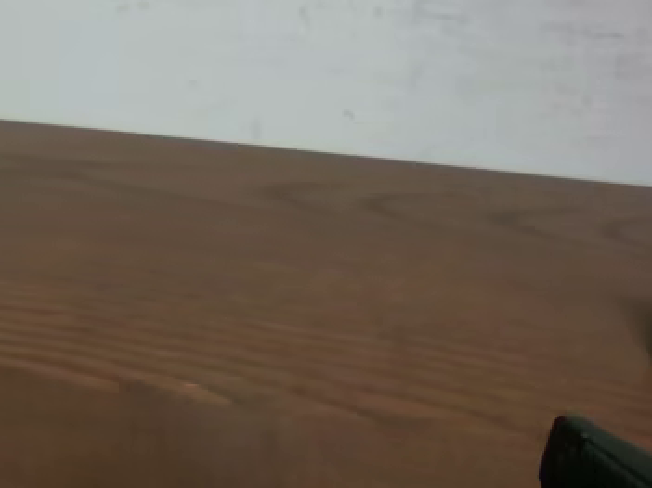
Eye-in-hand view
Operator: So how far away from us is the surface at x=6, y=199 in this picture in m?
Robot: 0.467 m or so.
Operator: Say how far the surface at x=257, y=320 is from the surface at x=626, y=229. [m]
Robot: 0.356 m
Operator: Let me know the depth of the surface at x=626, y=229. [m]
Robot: Roughly 0.561 m.
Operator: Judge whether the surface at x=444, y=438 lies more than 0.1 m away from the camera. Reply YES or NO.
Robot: YES.
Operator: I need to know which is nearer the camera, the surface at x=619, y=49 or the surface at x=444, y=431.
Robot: Closer: the surface at x=444, y=431
